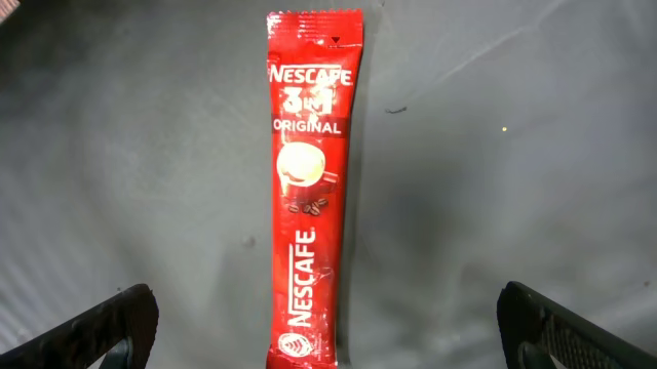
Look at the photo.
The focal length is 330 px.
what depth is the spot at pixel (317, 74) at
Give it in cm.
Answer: Close to 11.8cm.
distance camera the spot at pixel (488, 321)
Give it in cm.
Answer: I'd say 14.0cm.
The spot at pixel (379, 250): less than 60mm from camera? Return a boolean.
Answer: false
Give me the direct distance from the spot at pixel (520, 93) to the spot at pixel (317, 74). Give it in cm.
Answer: approx 7.1cm
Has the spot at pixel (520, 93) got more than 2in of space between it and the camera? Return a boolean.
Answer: true
